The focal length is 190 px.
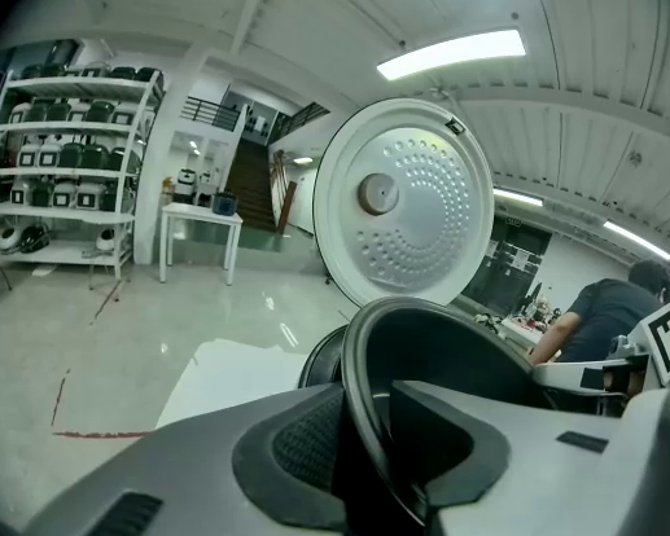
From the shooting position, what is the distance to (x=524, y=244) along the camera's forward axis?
10.762ft

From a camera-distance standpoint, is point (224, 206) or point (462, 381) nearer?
point (462, 381)

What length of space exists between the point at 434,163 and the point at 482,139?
3.18 m

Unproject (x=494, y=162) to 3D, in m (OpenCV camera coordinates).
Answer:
(2.527, -1.839, 2.410)

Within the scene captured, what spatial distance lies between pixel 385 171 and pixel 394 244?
0.08m

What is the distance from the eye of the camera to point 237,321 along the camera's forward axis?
5.327 feet

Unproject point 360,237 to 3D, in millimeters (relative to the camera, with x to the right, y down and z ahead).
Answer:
(27, -33, 206)

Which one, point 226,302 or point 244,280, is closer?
point 226,302

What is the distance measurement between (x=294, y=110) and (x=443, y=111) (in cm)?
622.3

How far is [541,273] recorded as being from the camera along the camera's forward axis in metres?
2.94

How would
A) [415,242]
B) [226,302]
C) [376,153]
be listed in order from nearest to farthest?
[376,153], [415,242], [226,302]

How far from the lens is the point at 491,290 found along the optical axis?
3786mm

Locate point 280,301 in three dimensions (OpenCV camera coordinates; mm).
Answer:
(-626, 370, 2211)

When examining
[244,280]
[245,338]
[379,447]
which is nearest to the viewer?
[379,447]

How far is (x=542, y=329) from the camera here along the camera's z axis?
4.525ft

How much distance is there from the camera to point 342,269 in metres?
0.20

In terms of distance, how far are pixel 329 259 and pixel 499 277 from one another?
17.145 ft

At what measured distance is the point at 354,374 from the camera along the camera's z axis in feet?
0.33

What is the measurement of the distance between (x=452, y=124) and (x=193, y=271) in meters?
2.77

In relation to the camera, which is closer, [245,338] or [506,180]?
[245,338]

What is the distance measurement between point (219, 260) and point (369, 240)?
2.86 meters

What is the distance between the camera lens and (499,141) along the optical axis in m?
1.89

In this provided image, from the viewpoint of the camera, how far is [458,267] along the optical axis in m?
0.26
